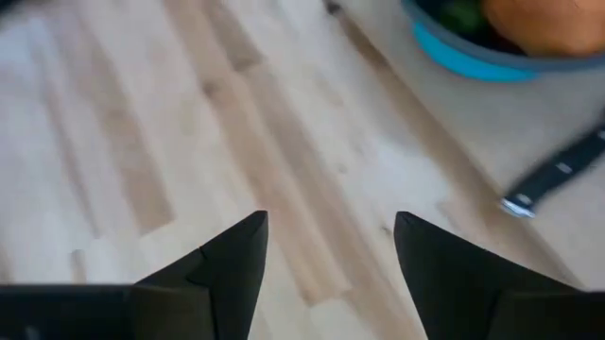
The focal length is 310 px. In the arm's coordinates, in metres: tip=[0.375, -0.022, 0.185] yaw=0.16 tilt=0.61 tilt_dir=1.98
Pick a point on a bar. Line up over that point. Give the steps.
Bar: pixel (558, 175)
Spot straight below the gripper: (348, 236)
Error right in the image ≈ 0.163 m
Error up in the image ≈ 0.046 m
Image right, in the arm's axes = (cos(yaw), sin(yaw)) = (cos(0.16), sin(0.16)) = (0.987, 0.159)
Image up, in the arm's axes = (-sin(yaw), cos(yaw)) = (-0.159, 0.987)
Move = error right * image right + error up * image up = 0.163 * (0.987, 0.159) + 0.046 * (-0.159, 0.987) = (0.154, 0.071) m
New position = tip + move = (0.375, -0.022) + (0.154, 0.071) = (0.529, 0.049) m
Length of the move = sqrt(0.154^2 + 0.071^2) = 0.170 m
Lined up before moving (within 0.02 m)? 0.170 >= 0.02, so no
